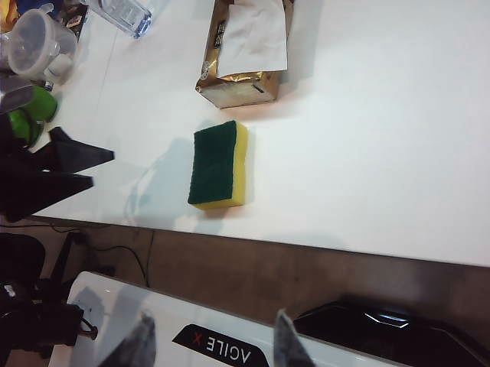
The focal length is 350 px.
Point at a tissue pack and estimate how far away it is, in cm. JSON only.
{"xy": [257, 87], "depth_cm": 41.6}
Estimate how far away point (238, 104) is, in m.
0.471
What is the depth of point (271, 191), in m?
0.408
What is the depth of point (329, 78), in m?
0.401
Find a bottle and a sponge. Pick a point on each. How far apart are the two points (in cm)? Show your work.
Bottle: pixel (126, 14), depth ~ 66.1 cm
Sponge: pixel (220, 145), depth ~ 44.0 cm
Difference across the image ~ 33.3 cm
Depth difference = 66.1 - 44.0 = 22.1 cm
Distance = sqrt(difference across the image**2 + depth difference**2) = sqrt(33.3**2 + 22.1**2) = 40.0 cm
